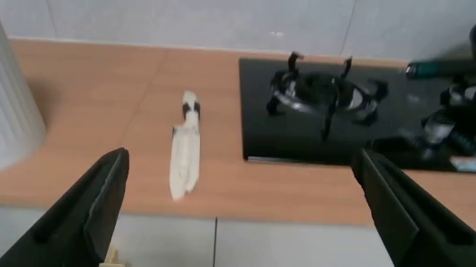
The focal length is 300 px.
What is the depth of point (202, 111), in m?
0.49
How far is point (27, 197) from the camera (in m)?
0.37
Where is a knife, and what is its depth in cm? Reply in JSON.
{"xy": [184, 163], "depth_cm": 38.6}
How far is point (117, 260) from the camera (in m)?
0.49
